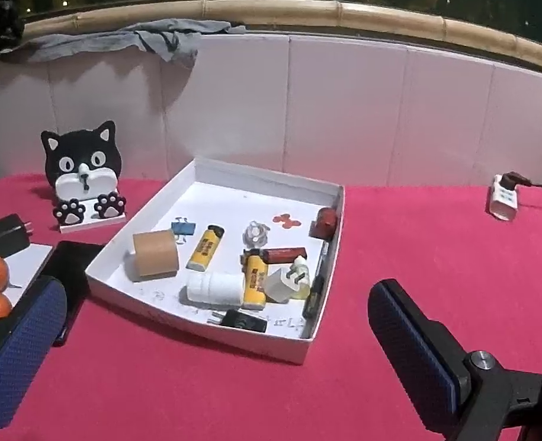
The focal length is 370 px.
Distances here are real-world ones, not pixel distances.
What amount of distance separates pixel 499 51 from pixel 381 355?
61.4 centimetres

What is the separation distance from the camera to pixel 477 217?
0.573 meters

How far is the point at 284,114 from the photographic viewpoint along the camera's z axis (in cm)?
56.3

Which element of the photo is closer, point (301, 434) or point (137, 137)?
point (301, 434)

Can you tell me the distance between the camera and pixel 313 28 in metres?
0.527

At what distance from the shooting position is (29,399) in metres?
0.256

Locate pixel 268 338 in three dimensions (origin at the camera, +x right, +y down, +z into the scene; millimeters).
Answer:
(0, 108, 323)

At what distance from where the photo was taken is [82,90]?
0.504 m

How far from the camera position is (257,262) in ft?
1.393

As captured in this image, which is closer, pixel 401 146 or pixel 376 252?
pixel 376 252

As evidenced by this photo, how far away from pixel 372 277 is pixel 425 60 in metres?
0.363

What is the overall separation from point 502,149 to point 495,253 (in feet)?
0.881

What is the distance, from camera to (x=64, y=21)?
453mm

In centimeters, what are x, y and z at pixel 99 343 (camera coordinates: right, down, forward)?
(-16.9, 13.0, 32.8)

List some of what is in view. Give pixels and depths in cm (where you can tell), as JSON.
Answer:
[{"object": "blue binder clip", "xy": [183, 229], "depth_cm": 48.9}, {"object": "black charger cube", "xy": [6, 235], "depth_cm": 38.8}, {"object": "shallow white cardboard tray", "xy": [154, 301]}, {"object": "white plug adapter", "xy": [291, 280], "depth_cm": 39.5}, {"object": "desk", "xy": [427, 269], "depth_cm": 46.5}, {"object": "white cylindrical bottle", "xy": [214, 290], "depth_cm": 37.6}]

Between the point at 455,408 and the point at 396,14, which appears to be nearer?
the point at 455,408

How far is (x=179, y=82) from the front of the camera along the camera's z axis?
1.700 ft

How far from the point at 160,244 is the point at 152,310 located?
0.282ft
